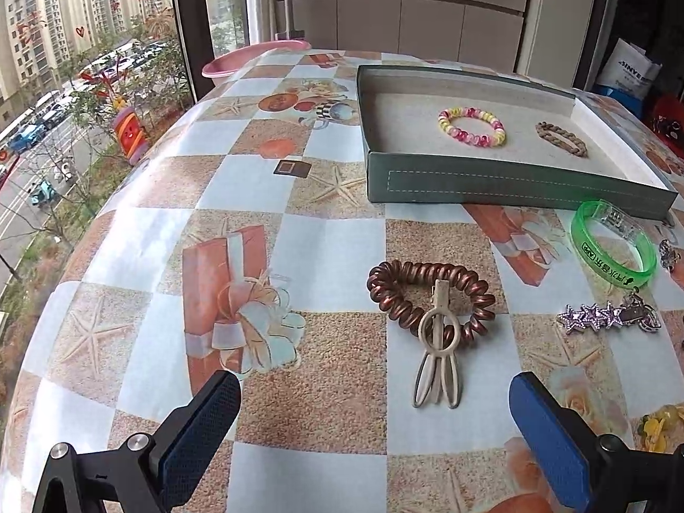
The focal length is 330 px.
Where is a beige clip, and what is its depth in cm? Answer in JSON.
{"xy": [448, 384], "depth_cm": 13.2}
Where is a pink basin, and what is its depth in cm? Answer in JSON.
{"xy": [231, 61], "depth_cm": 95.2}
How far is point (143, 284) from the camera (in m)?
0.15
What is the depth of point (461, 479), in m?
0.11
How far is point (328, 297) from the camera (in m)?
0.16
